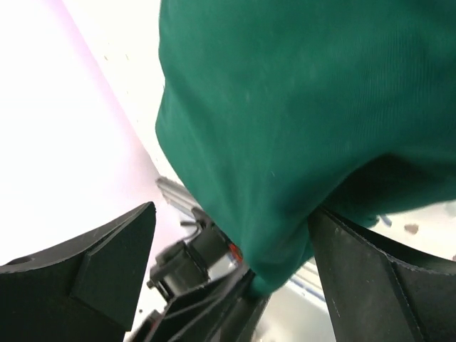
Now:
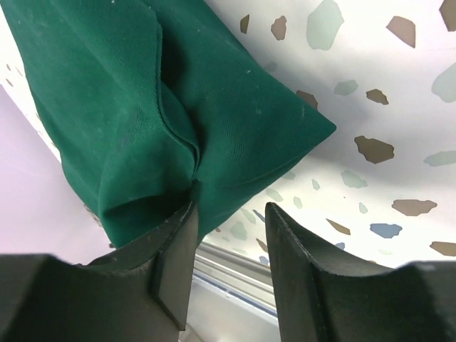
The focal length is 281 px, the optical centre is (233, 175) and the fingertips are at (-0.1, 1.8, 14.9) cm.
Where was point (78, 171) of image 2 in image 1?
[198, 137]
